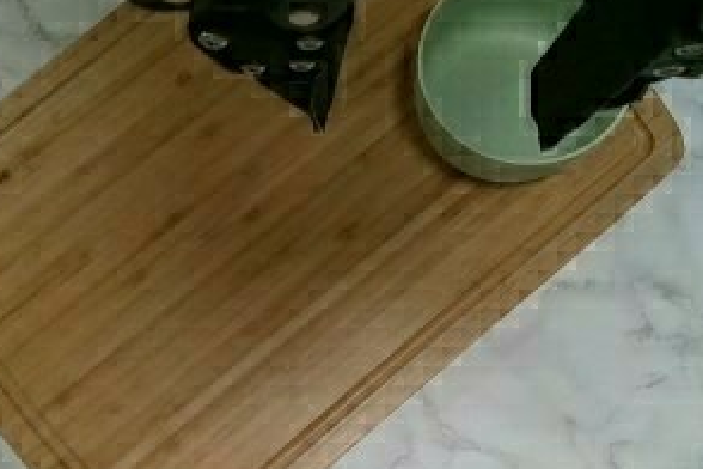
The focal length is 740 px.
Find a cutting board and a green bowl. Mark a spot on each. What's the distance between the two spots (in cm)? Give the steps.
Cutting board: at (252, 295), depth ≈ 42.5 cm
Green bowl: at (488, 92), depth ≈ 43.4 cm
Gap across the image ≈ 18.3 cm
Depth gap = 43.4 - 42.5 = 0.9 cm
Straight-line distance = √(gap across the image² + depth gap²) = √(18.3² + 0.9²) = 18.3 cm
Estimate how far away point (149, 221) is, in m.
0.435
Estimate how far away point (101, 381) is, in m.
0.419
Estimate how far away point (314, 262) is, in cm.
42.7
